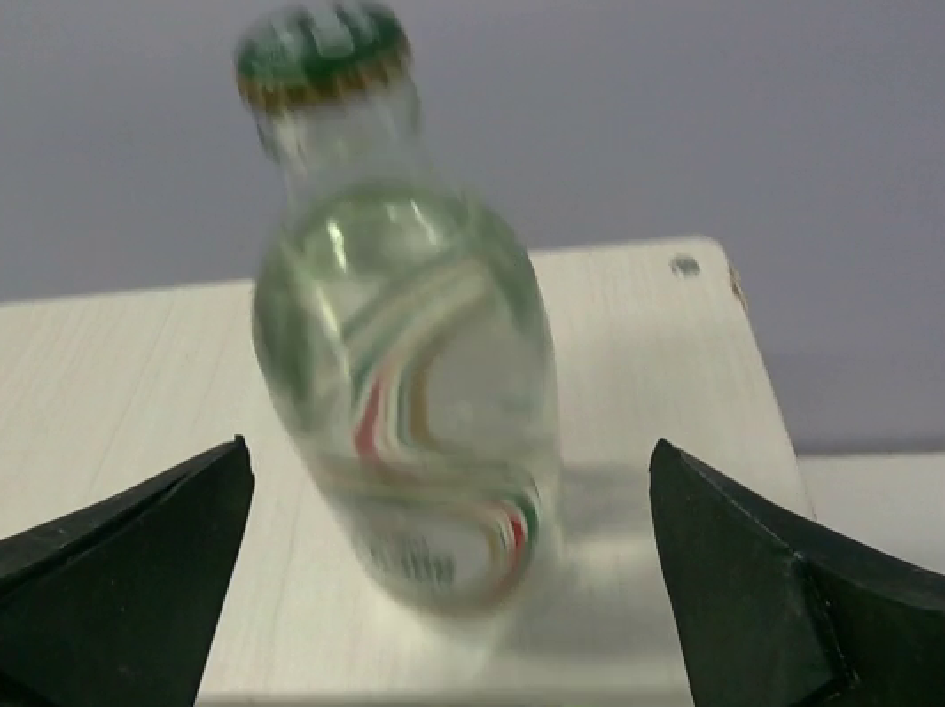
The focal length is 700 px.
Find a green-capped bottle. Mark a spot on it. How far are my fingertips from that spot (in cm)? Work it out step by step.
Where the fingertips would meet: pixel (447, 462), depth ≈ 14.9 cm
Green-capped bottle: pixel (405, 342), depth ≈ 13.5 cm
Forward = object depth - fingertip depth = 13.5 - 14.9 = -1.4 cm
Right of the fingertips ≈ -0.8 cm
Down from the fingertips ≈ -2.5 cm
Straight-line distance = √(forward² + right² + down²) = √((-1.4)² + (-0.8)² + (-2.5)²) = 3.0 cm
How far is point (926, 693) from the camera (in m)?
0.057
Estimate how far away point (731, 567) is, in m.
0.100
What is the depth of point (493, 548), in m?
0.175
